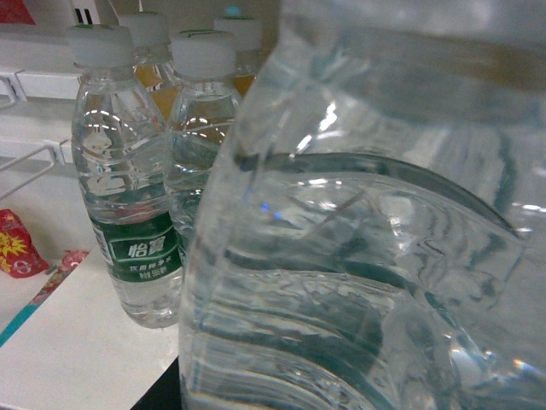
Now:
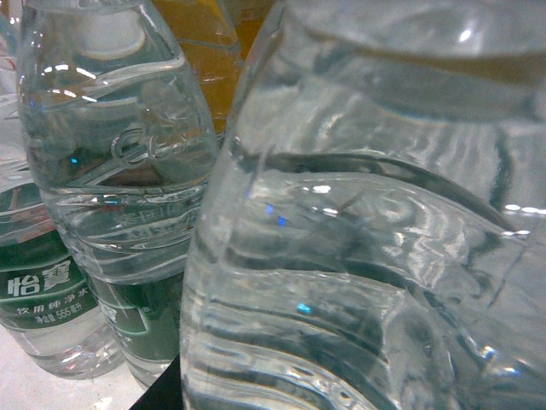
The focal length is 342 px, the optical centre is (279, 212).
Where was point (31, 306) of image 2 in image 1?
[139, 265]
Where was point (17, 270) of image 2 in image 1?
[136, 239]
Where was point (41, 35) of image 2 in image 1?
[183, 109]
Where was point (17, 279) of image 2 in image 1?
[135, 245]
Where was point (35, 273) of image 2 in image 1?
[146, 242]
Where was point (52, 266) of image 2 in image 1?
[155, 238]
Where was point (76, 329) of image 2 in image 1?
[160, 285]
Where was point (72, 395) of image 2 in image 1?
[148, 337]
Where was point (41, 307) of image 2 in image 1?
[144, 266]
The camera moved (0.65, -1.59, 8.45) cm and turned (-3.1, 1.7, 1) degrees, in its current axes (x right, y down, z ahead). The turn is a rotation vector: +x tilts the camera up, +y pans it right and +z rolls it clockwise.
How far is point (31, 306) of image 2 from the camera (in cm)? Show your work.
Match in image 1: (139, 265)
Lens distortion: small
Corrected for the turn = (139, 265) rotated by (3.1, -1.7, -1) degrees = (129, 249)
Disparity in x = 129 − 31 = 98 px
Pixels from centre = 129 − 279 = -150 px
Depth = (focal length × move right − pixels from centre × move ahead) ÷ disparity = (342 × 0.65 − (-150) × 8.45) ÷ 98 = (222.3 − (-1267.5)) ÷ 98 = 1489.8 ÷ 98 = 15.2 cm
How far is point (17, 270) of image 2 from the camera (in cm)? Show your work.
Match in image 1: (136, 239)
Lens distortion: small
Corrected for the turn = (136, 239) rotated by (3.1, -1.7, -1) degrees = (125, 223)
Disparity in x = 125 − 17 = 108 px
Pixels from centre = 125 − 279 = -154 px
Depth = (focal length × move right − pixels from centre × move ahead) ÷ disparity = (342 × 0.65 − (-154) × 8.45) ÷ 108 = (222.3 − (-1301.3)) ÷ 108 = 1523.6 ÷ 108 = 14.1 cm
